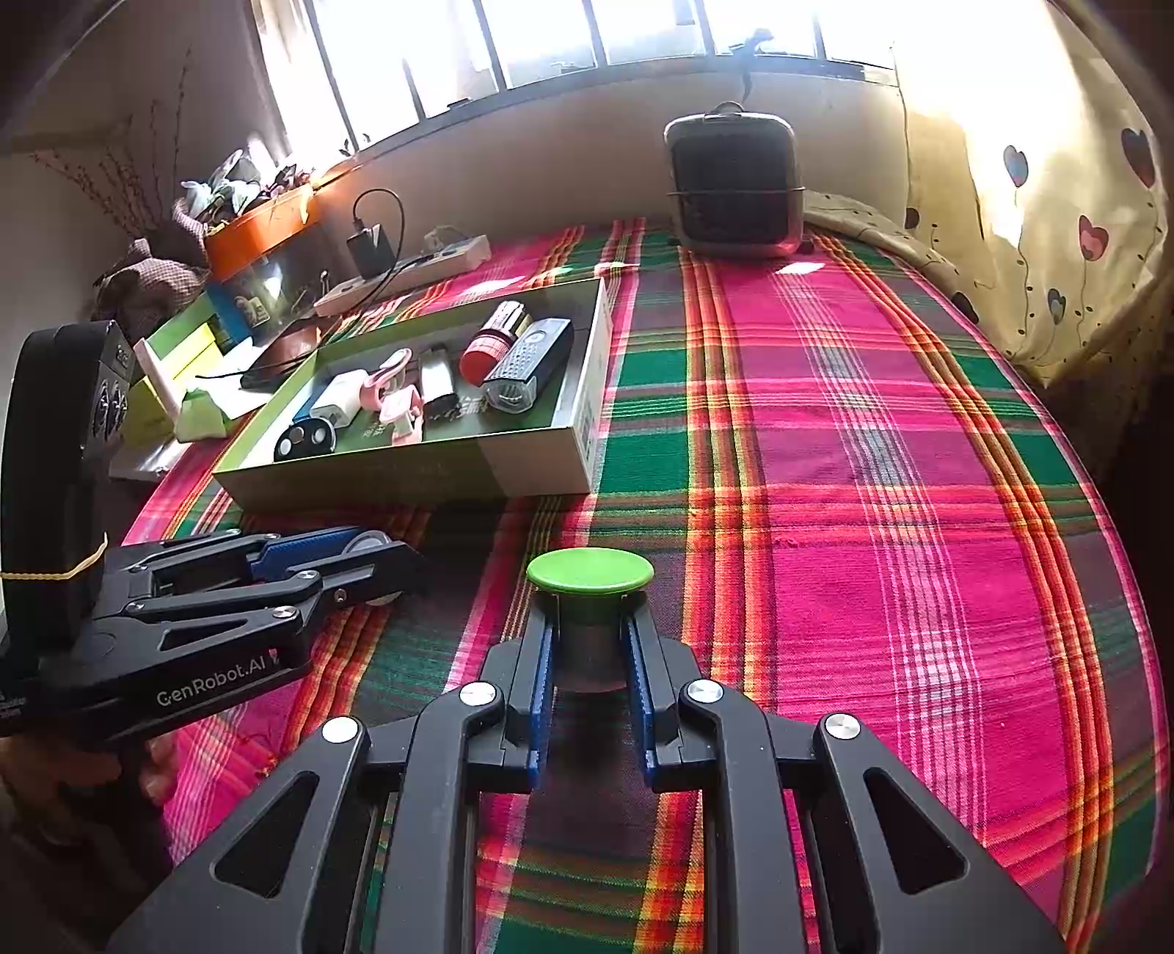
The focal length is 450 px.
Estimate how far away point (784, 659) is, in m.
0.120
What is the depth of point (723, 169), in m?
0.284
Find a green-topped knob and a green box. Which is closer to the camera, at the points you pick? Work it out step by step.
Green-topped knob: pixel (580, 571), depth ≈ 11.2 cm
Green box: pixel (475, 455), depth ≈ 17.4 cm
Comparison: 11.2 < 17.4
Answer: green-topped knob
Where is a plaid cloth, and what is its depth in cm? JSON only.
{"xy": [866, 525], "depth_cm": 14.3}
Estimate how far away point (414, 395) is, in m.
0.236
